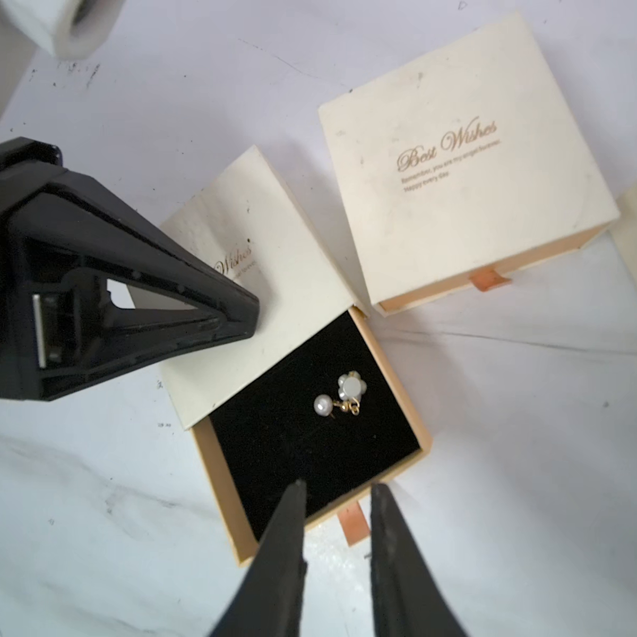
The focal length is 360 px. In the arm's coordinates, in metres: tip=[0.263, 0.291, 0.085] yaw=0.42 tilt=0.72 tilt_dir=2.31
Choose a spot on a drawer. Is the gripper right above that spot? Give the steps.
Drawer: pixel (304, 458)
Spot straight below the gripper: (371, 470)
Offset right in the picture ≈ -0.031 m
Offset up in the picture ≈ 0.003 m
Picture right, in the arm's axes = (cos(yaw), sin(yaw)) = (cos(0.42), sin(0.42)) = (0.913, 0.408)
Picture up, in the arm's axes = (-sin(yaw), cos(yaw)) = (-0.408, 0.913)
Move = offset right × picture right + offset up × picture up = -0.031 × (0.913, 0.408) + 0.003 × (-0.408, 0.913) = (-0.030, -0.010) m
Goal = tip + move = (0.263, 0.291) + (-0.030, -0.010) = (0.233, 0.281) m
Distance to move = √((-0.030)² + (-0.010)²) = 0.032 m
Lined up (within 0.02 m)? 0.032 ≥ 0.02, so no
